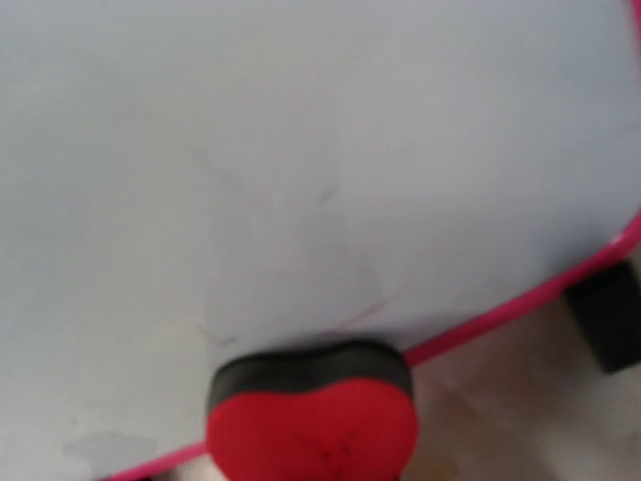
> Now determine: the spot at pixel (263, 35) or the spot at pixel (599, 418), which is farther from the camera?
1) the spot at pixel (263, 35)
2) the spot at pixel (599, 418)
2) the spot at pixel (599, 418)
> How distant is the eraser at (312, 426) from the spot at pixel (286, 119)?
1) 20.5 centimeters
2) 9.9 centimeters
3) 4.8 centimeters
3) 4.8 centimeters
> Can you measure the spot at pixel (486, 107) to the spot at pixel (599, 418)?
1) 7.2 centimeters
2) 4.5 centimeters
1) 7.2 centimeters
